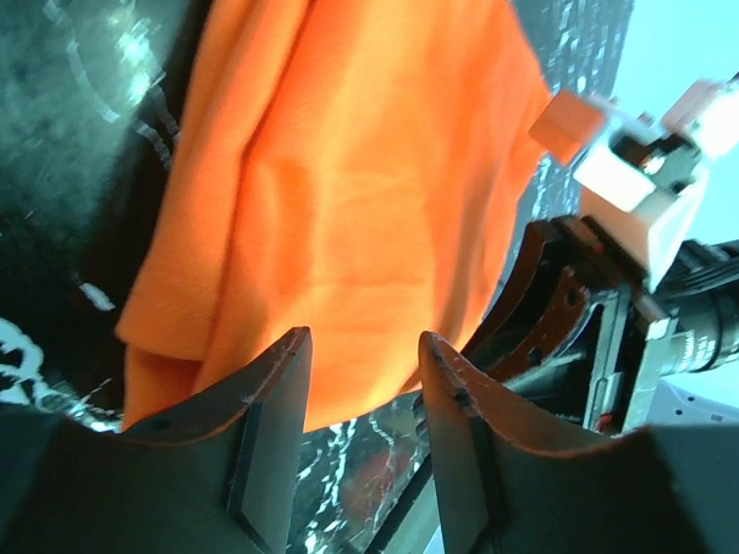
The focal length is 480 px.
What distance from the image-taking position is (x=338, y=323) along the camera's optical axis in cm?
16.9

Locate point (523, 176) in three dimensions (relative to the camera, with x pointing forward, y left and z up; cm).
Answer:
(28.3, -9.1, 6.0)

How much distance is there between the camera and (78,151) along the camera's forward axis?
0.10 metres

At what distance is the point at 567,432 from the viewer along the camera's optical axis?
0.238 ft

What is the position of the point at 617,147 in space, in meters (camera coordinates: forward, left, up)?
(0.161, -0.085, 0.044)

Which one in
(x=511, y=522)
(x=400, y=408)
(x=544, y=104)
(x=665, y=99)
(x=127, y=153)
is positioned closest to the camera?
(x=511, y=522)

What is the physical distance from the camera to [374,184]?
0.16 m

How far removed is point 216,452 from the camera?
6.5 centimetres

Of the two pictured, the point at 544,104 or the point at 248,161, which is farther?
the point at 544,104

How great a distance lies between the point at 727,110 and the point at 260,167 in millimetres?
143

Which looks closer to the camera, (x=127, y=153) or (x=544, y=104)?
(x=127, y=153)

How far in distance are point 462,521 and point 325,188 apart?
96 mm

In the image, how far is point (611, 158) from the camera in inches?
6.37

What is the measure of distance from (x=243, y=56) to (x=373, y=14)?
0.133 feet

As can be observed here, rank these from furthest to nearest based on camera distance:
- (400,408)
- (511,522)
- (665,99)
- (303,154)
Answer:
(665,99) → (400,408) → (303,154) → (511,522)

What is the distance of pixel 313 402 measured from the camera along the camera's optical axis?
0.547 feet

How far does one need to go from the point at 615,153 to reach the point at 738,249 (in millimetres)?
107

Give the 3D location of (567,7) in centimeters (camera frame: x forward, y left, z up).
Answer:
(34.4, -14.4, 19.6)

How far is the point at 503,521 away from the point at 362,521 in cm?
28.6

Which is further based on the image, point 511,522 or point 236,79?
point 236,79

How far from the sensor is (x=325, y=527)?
269mm

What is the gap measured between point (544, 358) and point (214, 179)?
155 mm

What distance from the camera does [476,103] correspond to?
20.2 cm
